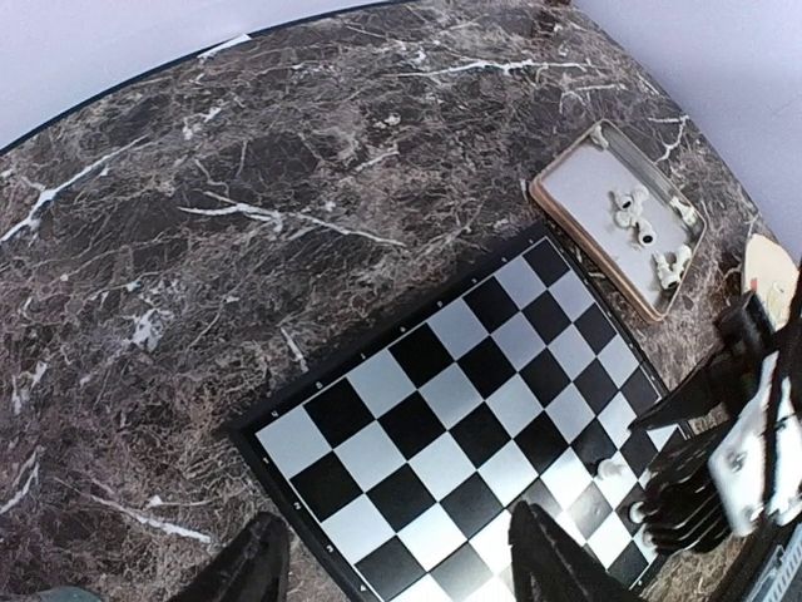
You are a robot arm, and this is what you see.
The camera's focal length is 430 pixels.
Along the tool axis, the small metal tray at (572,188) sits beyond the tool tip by 317 mm.
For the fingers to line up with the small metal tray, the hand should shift 165 mm to the right.
